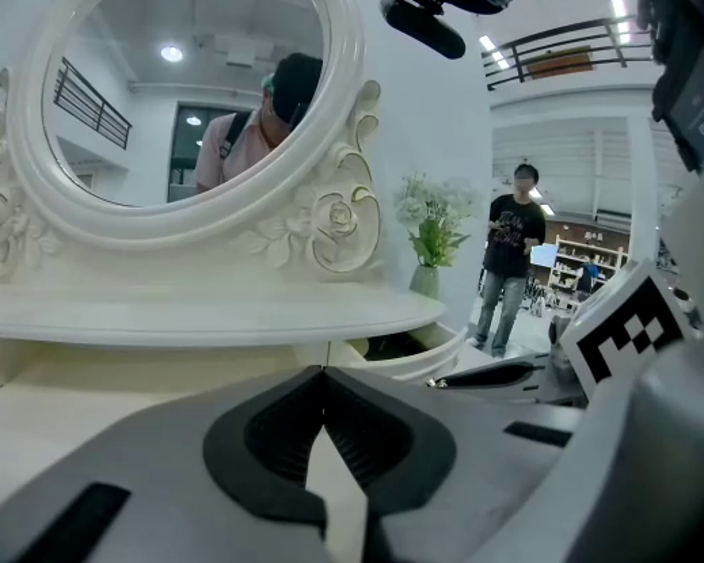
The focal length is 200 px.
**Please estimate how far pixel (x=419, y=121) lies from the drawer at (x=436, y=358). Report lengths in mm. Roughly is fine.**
447

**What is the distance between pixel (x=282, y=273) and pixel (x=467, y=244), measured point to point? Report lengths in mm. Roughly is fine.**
579

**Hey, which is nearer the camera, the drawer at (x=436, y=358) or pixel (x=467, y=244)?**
drawer at (x=436, y=358)

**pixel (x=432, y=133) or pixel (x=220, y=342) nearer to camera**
pixel (x=220, y=342)

